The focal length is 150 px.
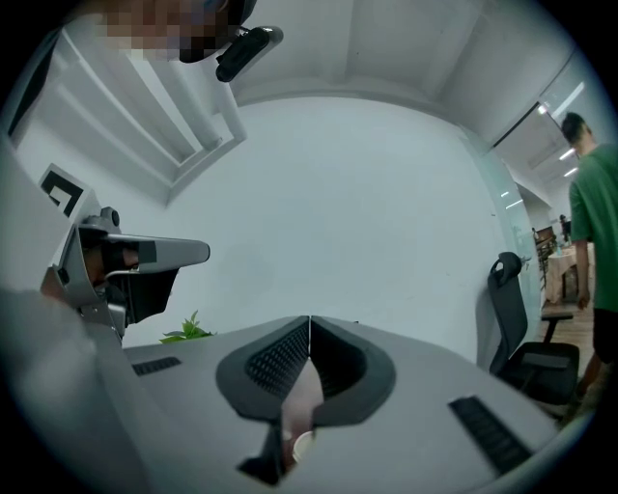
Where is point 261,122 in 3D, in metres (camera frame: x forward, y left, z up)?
(0.740, 0.305, 0.774)

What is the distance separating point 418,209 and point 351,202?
34.7 centimetres

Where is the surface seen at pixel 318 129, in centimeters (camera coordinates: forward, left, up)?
(70.9, -5.2, 65.4)

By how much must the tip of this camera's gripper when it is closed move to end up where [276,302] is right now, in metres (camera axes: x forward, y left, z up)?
(0.406, 0.114, -0.168)

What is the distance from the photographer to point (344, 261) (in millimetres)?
546

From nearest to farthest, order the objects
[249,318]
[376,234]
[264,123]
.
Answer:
[249,318] → [376,234] → [264,123]

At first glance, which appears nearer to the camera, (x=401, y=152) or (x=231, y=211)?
(x=231, y=211)

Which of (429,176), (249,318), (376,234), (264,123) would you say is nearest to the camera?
(249,318)

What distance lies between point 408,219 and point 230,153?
98.3cm

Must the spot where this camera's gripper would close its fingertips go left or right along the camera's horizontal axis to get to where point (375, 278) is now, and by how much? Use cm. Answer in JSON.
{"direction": "right", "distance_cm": 26.5}

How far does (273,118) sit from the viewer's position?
2.451ft

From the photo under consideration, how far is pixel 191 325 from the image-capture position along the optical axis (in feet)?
1.014

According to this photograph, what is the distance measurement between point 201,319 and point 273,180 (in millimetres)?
694

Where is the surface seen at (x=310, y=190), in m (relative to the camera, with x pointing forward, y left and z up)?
(0.614, -0.006, 0.232)

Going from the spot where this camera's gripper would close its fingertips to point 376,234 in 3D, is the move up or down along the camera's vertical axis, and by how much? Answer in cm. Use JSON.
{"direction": "up", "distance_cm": 8.8}

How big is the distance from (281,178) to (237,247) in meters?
0.363

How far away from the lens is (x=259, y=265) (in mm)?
544

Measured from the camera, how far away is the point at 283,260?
0.547m

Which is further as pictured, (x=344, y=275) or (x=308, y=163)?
(x=308, y=163)

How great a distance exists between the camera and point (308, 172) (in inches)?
25.05

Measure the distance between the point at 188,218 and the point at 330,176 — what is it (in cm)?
72.2

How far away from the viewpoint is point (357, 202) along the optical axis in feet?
1.972

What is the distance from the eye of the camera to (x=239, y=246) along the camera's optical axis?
1.839ft

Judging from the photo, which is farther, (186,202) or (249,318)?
(186,202)

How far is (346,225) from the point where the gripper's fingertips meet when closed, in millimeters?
513

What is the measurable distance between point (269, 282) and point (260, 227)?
22.6cm

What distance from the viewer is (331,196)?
1.991ft
